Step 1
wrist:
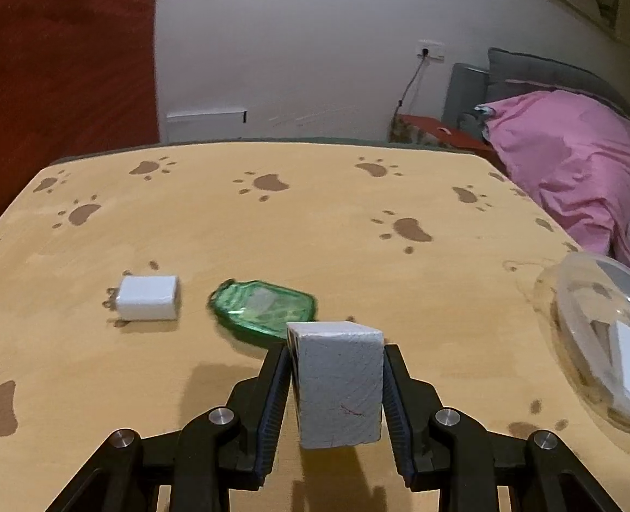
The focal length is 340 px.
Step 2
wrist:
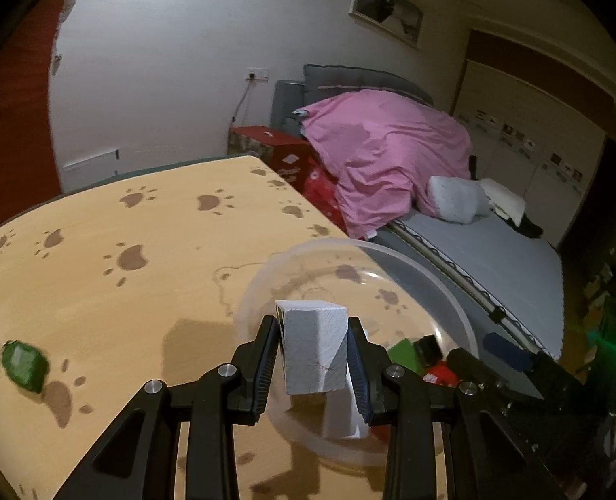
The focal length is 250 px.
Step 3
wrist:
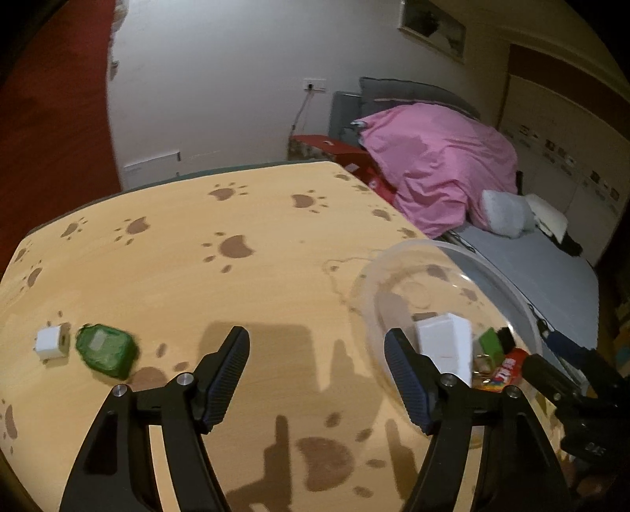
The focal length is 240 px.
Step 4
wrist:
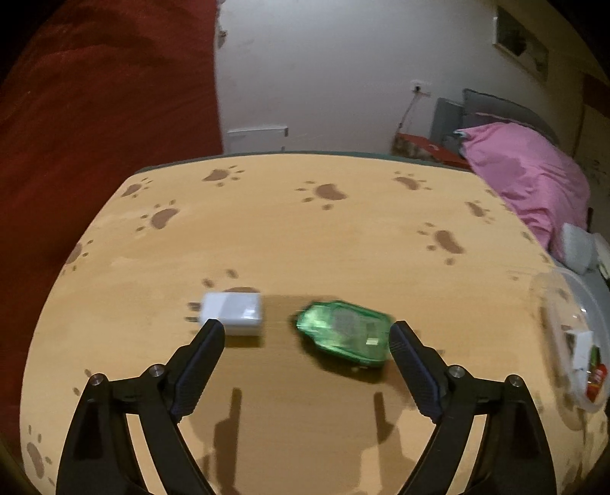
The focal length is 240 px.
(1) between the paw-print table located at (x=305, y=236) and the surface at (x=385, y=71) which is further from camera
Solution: the surface at (x=385, y=71)
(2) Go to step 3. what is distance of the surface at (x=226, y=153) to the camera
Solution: 143.0 centimeters
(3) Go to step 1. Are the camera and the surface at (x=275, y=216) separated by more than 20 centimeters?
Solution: yes
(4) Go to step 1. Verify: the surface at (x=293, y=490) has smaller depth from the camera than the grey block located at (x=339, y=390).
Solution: no
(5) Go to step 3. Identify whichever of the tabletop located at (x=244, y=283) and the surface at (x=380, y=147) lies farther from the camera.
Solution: the surface at (x=380, y=147)
